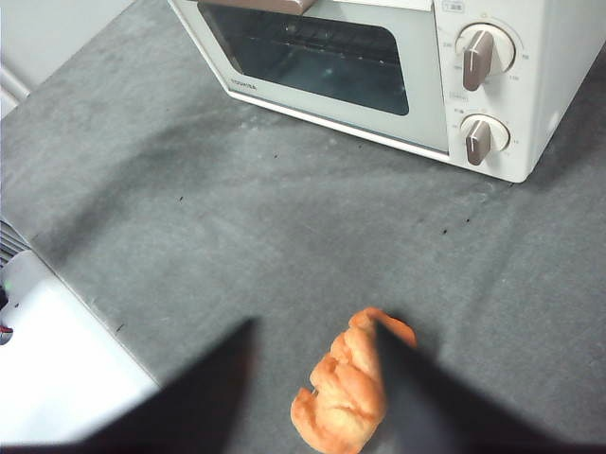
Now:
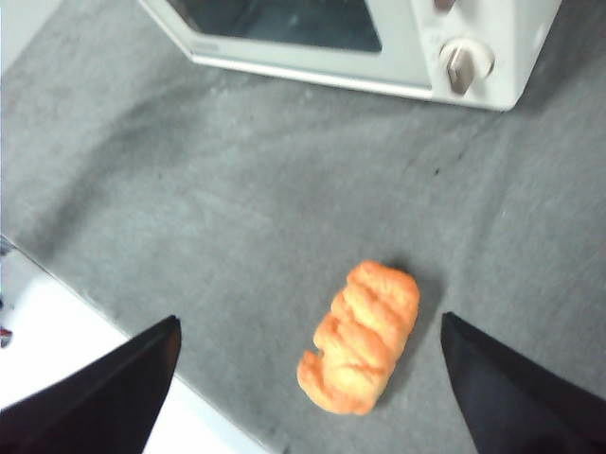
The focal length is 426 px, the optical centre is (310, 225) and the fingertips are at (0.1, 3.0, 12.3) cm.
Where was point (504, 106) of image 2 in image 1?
[515, 179]
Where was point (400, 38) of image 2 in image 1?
[426, 105]
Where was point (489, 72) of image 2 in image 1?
[504, 146]
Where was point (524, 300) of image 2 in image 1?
[514, 366]
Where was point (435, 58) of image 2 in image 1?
[456, 127]
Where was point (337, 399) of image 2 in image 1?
[327, 439]
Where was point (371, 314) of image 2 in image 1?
[368, 360]
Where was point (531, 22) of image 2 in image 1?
[548, 107]
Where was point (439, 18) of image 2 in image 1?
[465, 93]
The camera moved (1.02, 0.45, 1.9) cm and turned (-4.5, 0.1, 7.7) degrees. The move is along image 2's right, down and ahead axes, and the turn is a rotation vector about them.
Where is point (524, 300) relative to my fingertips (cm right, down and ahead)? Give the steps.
Same point in image 1: (514, 366)
Lens distortion: small
Without the rotation = (514, 366) rotated by (4.5, -0.1, -7.7) degrees = (524, 302)
Shift in y = 302 - 300 = 2 px, too small to triangulate
Estimated depth ~ 29.0 cm
Right of the camera ~ 14.4 cm
Down from the camera ~ 5.1 cm
Offset = (right, down, depth) - fingertips = (14.4, 5.1, 29.0) - (0.1, 3.0, 12.3) = (14.3, 2.1, 16.7) cm
Is that point where the fingertips would close? no
